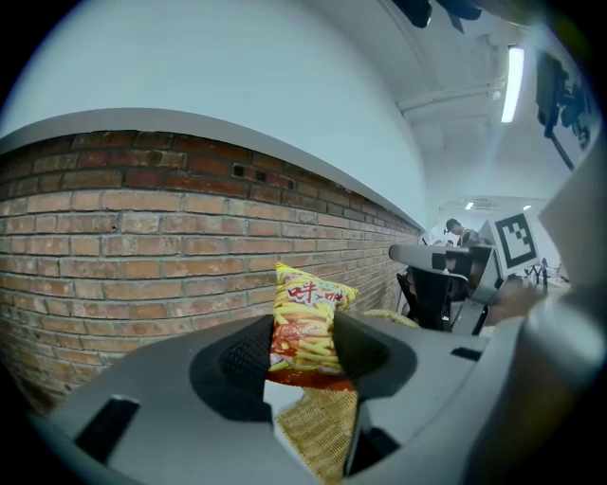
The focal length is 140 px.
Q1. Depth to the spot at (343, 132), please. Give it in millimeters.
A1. about 466 millimeters

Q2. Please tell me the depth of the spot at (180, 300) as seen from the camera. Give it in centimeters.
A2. about 31.1 centimeters

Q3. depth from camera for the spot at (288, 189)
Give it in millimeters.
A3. about 505 millimeters

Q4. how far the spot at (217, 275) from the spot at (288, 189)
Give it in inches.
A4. about 14.7 inches

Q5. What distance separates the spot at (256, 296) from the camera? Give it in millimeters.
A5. about 456 millimeters

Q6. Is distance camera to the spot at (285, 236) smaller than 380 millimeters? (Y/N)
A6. N

